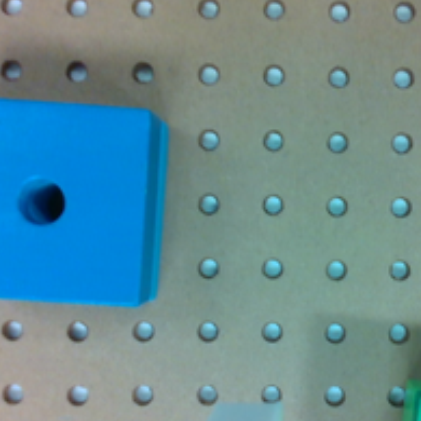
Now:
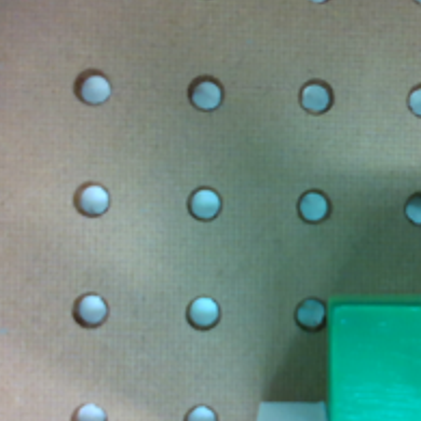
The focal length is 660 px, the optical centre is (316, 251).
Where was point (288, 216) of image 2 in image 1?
[383, 339]
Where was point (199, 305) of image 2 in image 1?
[332, 390]
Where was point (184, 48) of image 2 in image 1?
[324, 245]
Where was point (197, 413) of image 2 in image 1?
out of view
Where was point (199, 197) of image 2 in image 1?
[332, 327]
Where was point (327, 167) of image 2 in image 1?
[406, 311]
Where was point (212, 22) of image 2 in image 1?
[340, 229]
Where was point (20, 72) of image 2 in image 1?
[232, 261]
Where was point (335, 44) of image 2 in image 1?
[411, 240]
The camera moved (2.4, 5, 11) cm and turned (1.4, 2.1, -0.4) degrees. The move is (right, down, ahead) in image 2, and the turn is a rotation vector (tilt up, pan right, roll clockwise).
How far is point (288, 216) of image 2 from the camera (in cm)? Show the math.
Same point in image 1: (383, 339)
Lens distortion: small
Corrected for the turn = (383, 339) rotated by (-1.4, -2.1, 0.4) degrees = (358, 356)
Parallax in y = 356 - 216 = 140 px
Pixels from centre = 356 - 251 = 105 px
Depth = (focal length × move down - pixels from centre × move ahead) / parallax = (660 × 5 - 105 × 11) / 140 = (3300 - 1155) / 140 = 2145 / 140 = 15.3 cm
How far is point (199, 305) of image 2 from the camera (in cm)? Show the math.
Same point in image 1: (332, 390)
Lens distortion: small
Corrected for the turn = (332, 390) rotated by (-1.4, -2.1, 0.4) degrees = (307, 407)
Parallax in x = 307 - 199 = 108 px
Pixels from centre = 307 - 316 = -9 px
Depth = (focal length × move right - pixels from centre × move ahead) / parallax = (660 × 2.4 - (-9) × 11) / 108 = (1584 - (-99)) / 108 = 1683 / 108 = 15.6 cm
